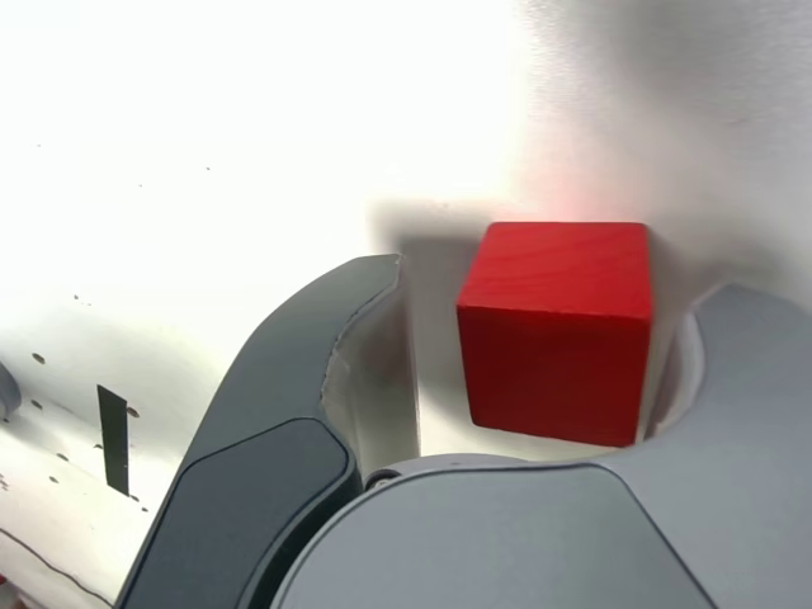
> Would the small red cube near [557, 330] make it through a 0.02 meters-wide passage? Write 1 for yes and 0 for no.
0
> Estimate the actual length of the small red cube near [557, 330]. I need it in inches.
Probably 2 inches.
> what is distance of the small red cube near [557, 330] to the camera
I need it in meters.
Estimated at 0.10 meters.
